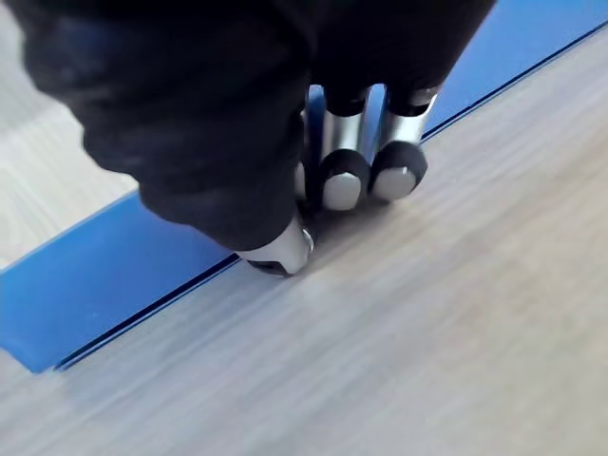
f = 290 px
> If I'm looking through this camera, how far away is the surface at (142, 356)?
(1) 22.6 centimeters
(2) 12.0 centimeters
(2) 12.0 centimeters
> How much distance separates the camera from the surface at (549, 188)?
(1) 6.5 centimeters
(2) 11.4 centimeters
(2) 11.4 centimeters
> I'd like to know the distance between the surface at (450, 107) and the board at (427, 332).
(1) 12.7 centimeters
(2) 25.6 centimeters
(1) 12.7 centimeters
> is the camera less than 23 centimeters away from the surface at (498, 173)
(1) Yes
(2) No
(1) Yes
